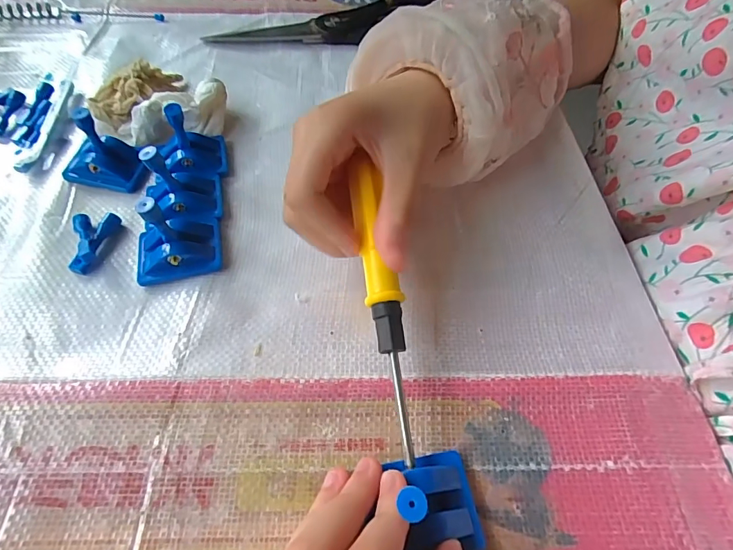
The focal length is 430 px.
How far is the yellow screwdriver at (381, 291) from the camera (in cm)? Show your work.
Opposite edges: (360, 152), (411, 468)
True size across the view ≈ 14.4 cm
Size in the image = sqrt((411 - 360)^2 + (468 - 152)^2) = 320 px
Distance = focal length * true size / size in the image = 430 * 14.4 / 320 = 19.4 cm
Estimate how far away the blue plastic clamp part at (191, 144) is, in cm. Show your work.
Opposite edges: (176, 102), (176, 172)
True size across the view ≈ 4.2 cm
Size in the image = 172 - 102 = 70 px
Distance = focal length * true size / size in the image = 430 * 4.2 / 70 = 25.8 cm
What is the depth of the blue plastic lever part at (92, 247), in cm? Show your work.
Opposite edges: (84, 213), (84, 275)
True size across the view ≈ 3.3 cm
Size in the image = 275 - 213 = 62 px
Distance = focal length * true size / size in the image = 430 * 3.3 / 62 = 22.9 cm
